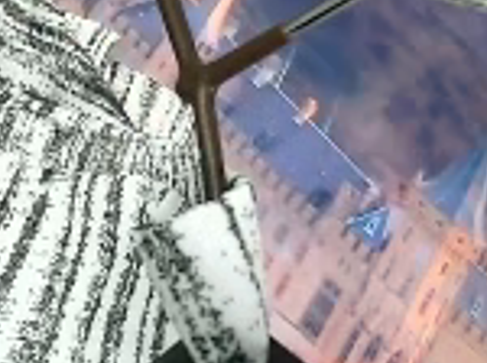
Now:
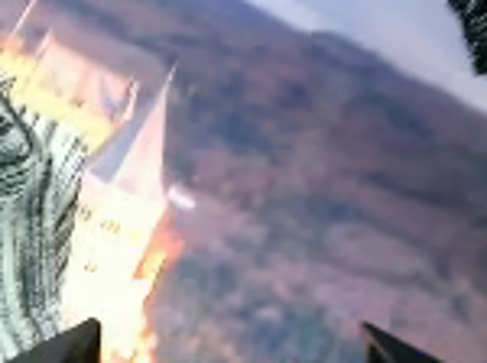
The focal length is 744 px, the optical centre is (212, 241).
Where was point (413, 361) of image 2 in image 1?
on the gripper
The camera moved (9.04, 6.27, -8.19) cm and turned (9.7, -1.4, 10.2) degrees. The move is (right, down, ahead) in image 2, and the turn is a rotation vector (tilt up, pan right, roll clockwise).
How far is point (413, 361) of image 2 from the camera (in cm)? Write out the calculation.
Match in image 1: it moves with the camera, so can't triangulate
Depth ≈ 17.6 cm
